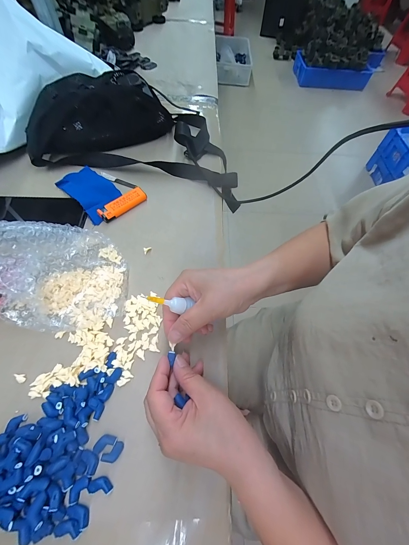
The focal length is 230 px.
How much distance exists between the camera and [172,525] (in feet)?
0.674

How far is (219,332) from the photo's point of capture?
30.1 cm

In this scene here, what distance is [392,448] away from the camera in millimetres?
153

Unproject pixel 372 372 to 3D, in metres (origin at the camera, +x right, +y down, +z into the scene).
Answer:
(0.127, 0.076, 0.176)

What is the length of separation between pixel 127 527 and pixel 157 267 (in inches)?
10.44

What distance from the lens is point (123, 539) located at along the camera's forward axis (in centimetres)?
20.0

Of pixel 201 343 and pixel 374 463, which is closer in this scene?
pixel 374 463

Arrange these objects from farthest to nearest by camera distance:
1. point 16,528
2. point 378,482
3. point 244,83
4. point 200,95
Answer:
1. point 244,83
2. point 200,95
3. point 16,528
4. point 378,482

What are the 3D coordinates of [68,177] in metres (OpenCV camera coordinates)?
(-0.237, -0.166, 0.405)

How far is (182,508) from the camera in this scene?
0.696 feet

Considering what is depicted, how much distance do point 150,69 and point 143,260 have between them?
676mm

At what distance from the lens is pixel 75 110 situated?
39.8 cm

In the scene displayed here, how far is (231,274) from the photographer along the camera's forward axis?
247 mm

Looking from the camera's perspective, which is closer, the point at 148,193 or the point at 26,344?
the point at 26,344

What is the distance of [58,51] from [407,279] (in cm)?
64.9

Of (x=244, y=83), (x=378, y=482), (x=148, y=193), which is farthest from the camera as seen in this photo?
(x=244, y=83)

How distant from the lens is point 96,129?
1.391ft

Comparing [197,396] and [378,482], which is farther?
[197,396]

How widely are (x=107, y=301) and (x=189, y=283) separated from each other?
124 mm

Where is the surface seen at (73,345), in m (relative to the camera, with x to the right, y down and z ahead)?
(-0.155, 0.086, 0.275)

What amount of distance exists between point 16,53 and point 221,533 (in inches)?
28.17

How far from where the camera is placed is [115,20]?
685 mm

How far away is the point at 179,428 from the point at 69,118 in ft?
1.632
